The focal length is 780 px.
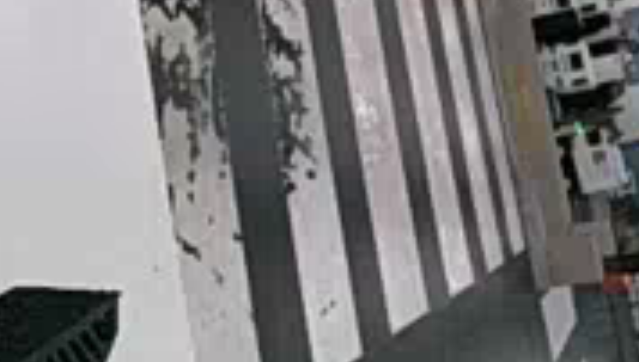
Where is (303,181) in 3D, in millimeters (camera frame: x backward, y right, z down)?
(-2761, -51, -4)

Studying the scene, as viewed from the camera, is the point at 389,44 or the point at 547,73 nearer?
the point at 389,44

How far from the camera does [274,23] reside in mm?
2744

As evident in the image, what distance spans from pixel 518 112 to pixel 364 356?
4.665 m

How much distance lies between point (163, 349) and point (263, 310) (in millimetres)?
1704

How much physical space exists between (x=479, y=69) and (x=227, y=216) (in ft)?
13.520

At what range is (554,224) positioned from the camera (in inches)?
268.17

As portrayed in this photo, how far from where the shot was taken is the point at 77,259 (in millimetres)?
601

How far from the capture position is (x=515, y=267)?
580.3cm

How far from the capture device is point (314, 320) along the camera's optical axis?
2.661 meters

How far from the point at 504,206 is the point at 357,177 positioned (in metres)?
2.950

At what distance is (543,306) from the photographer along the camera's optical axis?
655.3 centimetres

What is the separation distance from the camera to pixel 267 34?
2.690m

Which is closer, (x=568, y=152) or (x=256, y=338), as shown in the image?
(x=256, y=338)

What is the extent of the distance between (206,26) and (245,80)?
24.0cm

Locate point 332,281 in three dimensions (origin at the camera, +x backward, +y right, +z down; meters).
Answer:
(-2.828, 0.051, 0.350)

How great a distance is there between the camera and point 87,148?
0.628 meters

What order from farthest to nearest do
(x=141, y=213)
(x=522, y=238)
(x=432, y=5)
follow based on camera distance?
(x=522, y=238)
(x=432, y=5)
(x=141, y=213)

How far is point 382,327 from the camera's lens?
3.181 metres

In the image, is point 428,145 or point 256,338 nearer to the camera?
point 256,338

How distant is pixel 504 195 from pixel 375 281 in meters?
2.992

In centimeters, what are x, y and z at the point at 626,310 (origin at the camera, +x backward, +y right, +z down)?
(-1263.1, 503.1, 212.4)

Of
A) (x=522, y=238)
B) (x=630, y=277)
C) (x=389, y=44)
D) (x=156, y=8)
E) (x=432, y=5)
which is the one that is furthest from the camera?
(x=630, y=277)
